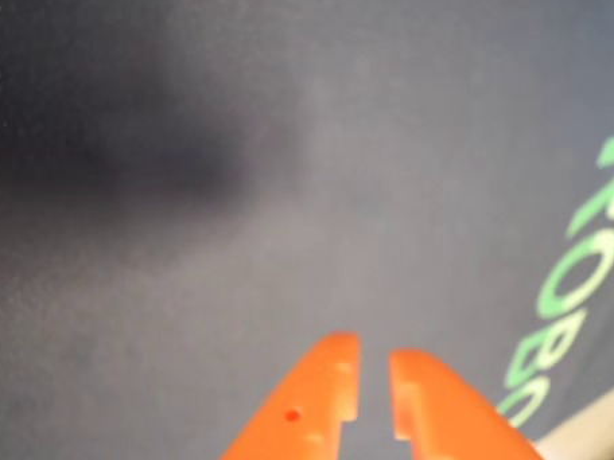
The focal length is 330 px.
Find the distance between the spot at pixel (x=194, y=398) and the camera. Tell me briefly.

The depth is 17.4 centimeters.

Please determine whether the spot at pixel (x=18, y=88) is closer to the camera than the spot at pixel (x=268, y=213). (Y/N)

Y

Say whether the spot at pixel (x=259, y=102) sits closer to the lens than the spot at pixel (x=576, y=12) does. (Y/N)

Y

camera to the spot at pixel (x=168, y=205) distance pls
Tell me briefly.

12.6 centimeters.

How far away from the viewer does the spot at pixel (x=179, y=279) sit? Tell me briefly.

Roughly 14.1 centimeters.

